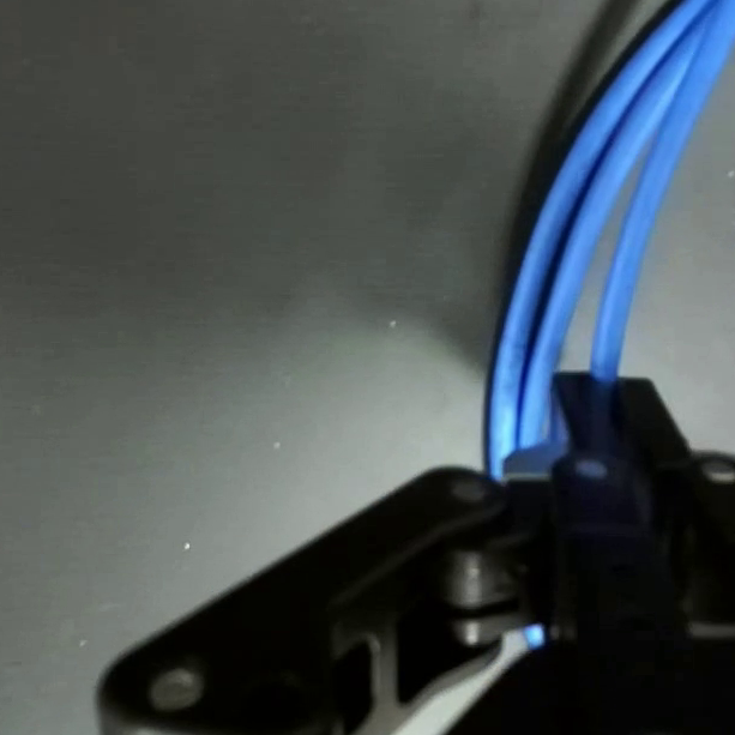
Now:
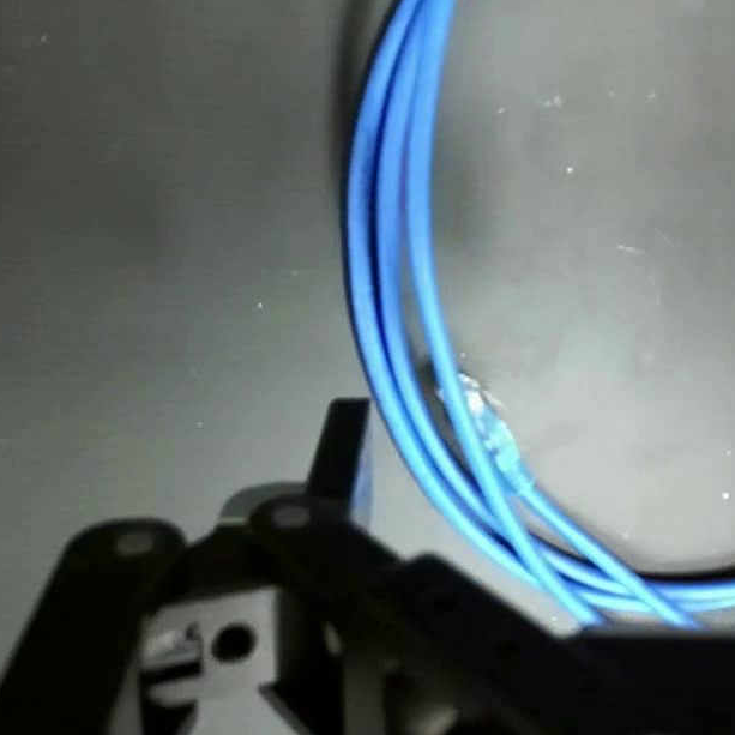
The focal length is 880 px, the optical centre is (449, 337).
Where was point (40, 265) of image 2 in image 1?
[148, 205]
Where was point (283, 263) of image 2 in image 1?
[433, 280]
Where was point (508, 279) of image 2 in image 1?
[674, 368]
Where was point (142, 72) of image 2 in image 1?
[346, 6]
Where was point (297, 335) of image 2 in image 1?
[422, 369]
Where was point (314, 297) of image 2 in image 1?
[455, 331]
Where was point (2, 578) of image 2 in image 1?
out of view
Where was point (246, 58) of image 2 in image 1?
[471, 26]
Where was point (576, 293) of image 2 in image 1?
out of view
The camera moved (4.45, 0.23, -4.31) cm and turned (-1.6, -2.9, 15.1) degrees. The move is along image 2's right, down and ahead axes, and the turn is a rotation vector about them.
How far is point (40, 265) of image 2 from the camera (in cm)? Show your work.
Same point in image 1: (148, 205)
Lens distortion: small
Corrected for the turn = (148, 205) rotated by (1.6, 2.9, -15.1) degrees = (169, 259)
Shift in x = 169 - 40 = 129 px
Pixels from centre = 169 - 449 = -280 px
Depth = (focal length · move right - pixels from centre · move ahead) / shift = (880 · 4.45 - (-280) · (-4.31)) / 129 = (3916 - 1206.8) / 129 = 2709.2 / 129 = 21.0 cm
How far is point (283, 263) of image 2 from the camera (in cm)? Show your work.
Same point in image 1: (433, 280)
Lens distortion: small
Corrected for the turn = (433, 280) rotated by (1.6, 2.9, -15.1) degrees = (459, 256)
Shift in x = 459 - 283 = 176 px
Pixels from centre = 459 - 449 = 10 px
Depth = (focal length · move right - pixels from centre · move ahead) / shift = (880 · 4.45 - 10 · (-4.31)) / 176 = (3916 - (-43.1)) / 176 = 3959.1 / 176 = 22.5 cm
